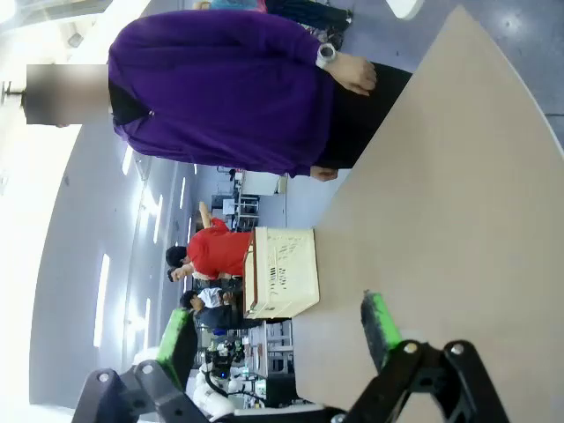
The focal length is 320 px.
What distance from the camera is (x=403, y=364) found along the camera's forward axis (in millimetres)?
93

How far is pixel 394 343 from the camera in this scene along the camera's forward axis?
0.109 meters

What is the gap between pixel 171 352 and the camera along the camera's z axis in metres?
0.112

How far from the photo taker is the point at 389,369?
0.092 m

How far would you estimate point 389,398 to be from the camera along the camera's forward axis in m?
0.080

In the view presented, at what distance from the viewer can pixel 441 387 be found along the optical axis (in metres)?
0.096

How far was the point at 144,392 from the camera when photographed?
8.9 centimetres
